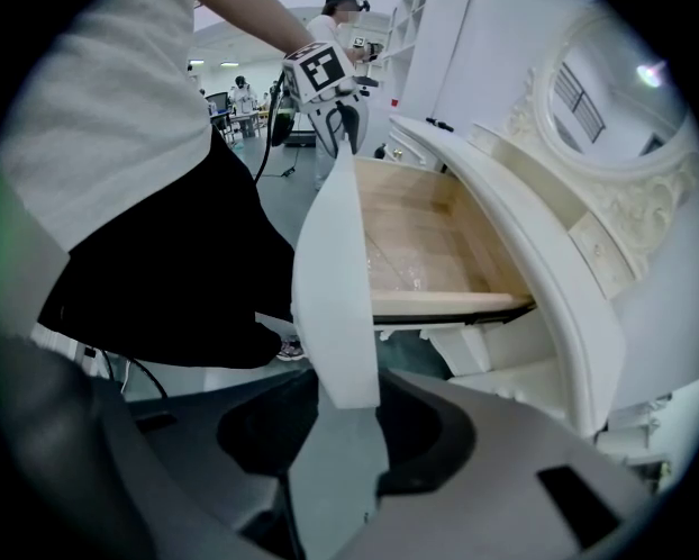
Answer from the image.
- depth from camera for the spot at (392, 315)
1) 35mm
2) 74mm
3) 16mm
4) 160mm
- 4
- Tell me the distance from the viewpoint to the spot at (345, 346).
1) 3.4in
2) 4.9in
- 1
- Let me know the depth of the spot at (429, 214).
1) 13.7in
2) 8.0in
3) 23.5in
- 1
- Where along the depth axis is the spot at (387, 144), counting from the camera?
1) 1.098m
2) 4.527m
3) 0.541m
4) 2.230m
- 3
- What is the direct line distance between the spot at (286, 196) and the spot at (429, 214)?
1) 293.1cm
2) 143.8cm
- 2
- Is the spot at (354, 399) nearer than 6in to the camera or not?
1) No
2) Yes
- 2
